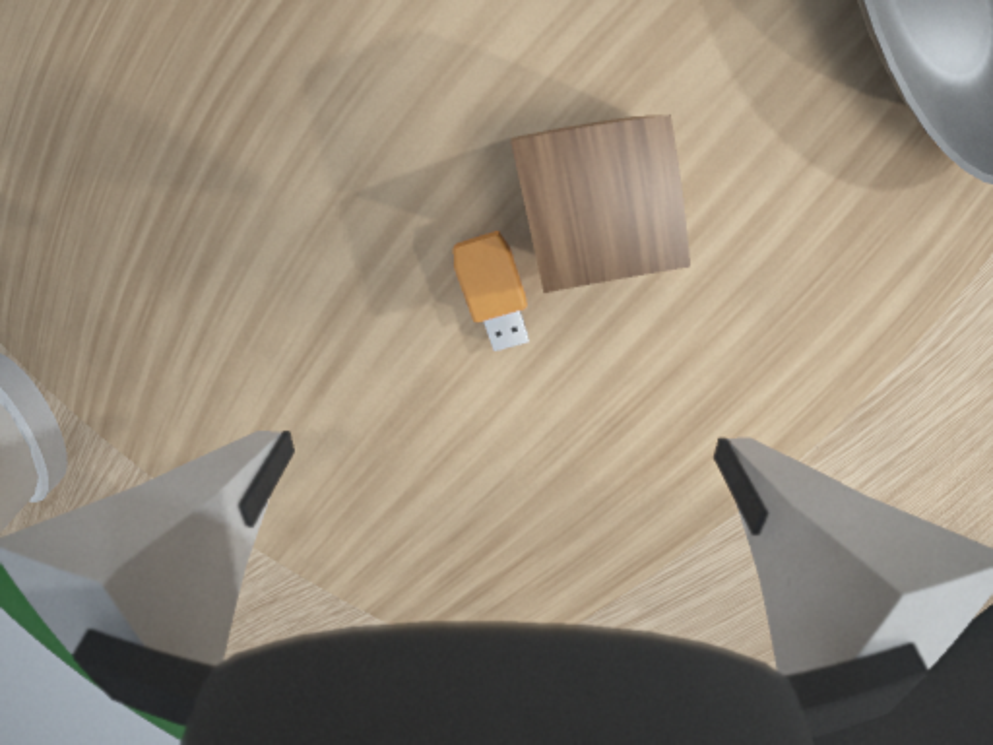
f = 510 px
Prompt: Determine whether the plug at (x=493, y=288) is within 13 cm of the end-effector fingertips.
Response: Yes.

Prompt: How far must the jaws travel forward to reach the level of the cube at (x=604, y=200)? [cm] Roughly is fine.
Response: 4

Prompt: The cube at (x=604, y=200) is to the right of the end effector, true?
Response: Yes.

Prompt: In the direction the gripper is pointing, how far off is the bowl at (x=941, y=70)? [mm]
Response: 70

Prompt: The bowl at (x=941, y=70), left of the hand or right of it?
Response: right

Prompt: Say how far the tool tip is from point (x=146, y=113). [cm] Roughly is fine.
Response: 17

